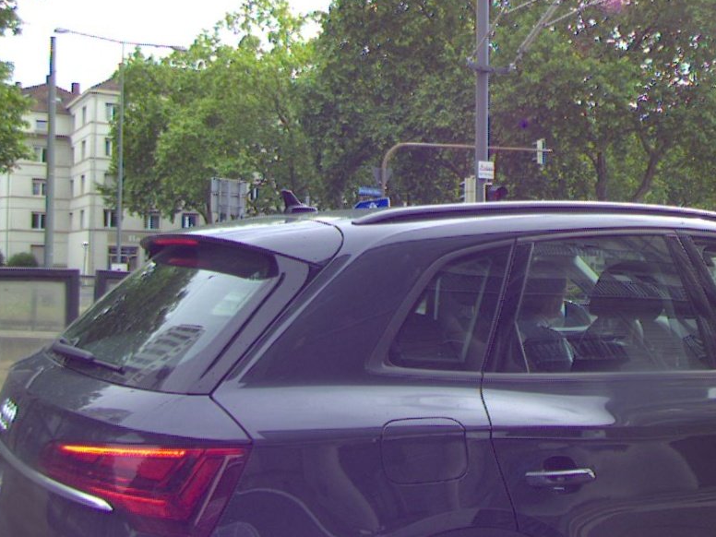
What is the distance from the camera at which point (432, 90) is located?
142ft

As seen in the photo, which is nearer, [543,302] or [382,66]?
[543,302]

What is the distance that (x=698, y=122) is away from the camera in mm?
35840

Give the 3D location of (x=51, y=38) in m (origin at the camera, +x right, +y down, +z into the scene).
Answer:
(-10.60, -7.67, 31.92)

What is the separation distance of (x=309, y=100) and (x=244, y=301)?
42.9 meters

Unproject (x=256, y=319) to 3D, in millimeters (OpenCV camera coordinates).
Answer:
(-228, 112, 2091)

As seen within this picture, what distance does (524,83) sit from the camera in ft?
119

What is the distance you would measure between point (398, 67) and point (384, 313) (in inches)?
2110

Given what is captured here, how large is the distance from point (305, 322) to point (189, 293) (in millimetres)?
922

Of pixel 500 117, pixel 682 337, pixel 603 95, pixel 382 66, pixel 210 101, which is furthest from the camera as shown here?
pixel 210 101

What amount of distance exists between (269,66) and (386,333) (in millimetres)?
50781

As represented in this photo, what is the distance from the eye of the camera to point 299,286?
2249 mm

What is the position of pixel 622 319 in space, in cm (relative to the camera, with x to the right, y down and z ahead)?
(86, 16, 292)

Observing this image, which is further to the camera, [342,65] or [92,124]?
[92,124]

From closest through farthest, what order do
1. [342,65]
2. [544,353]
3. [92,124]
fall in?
[544,353] → [342,65] → [92,124]

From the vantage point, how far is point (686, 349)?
107 inches

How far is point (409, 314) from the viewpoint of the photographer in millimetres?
2425

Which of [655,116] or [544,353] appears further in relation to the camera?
[655,116]

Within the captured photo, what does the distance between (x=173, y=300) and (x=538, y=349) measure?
147 centimetres

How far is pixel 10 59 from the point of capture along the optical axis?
33292mm

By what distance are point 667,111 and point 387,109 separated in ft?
44.3

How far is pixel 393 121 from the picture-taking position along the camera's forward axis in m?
44.2

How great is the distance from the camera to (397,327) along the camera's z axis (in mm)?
2522
